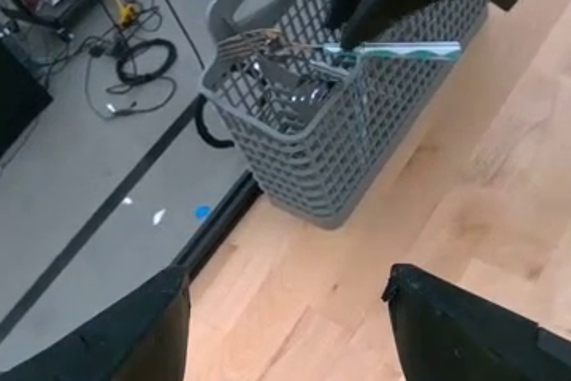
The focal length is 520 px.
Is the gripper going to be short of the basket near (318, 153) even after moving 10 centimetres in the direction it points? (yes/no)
yes

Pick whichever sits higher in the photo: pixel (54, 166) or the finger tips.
pixel (54, 166)

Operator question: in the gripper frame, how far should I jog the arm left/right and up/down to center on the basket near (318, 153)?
4.7 centimetres to the right, 4.1 centimetres down

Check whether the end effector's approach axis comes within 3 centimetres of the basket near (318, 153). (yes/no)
no

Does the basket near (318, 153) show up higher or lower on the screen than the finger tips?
higher

